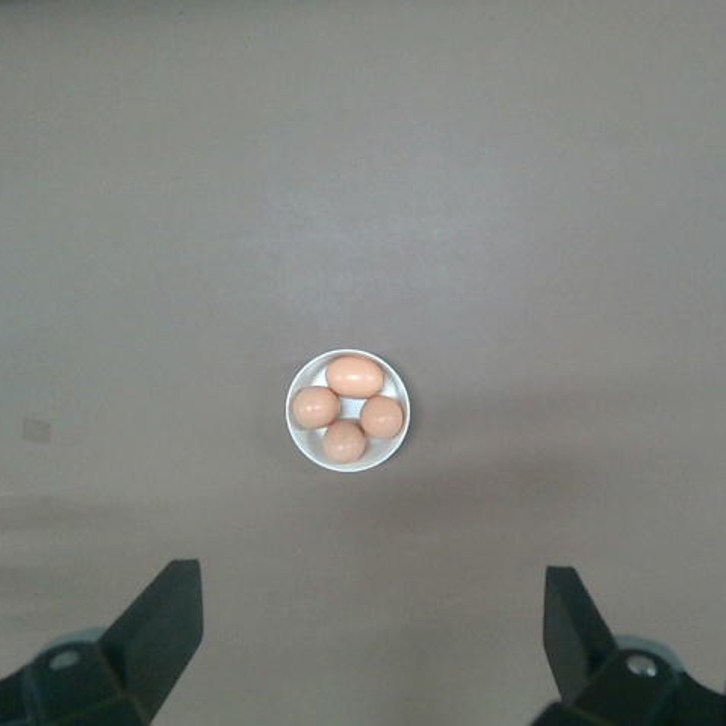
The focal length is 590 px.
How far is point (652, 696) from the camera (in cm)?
9.6
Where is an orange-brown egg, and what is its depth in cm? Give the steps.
Position in the image: (316, 407)
Endpoints: (292, 407), (339, 407)
Size in pixels = 339 - 292 = 47 px
Real size ≈ 4.5 cm
Depth = focal length · real size / size in pixels = 590 · 4.5 / 47 = 56.5 cm
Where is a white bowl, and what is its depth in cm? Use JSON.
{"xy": [307, 439], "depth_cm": 57.5}
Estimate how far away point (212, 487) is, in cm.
61.9
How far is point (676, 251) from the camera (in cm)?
59.1
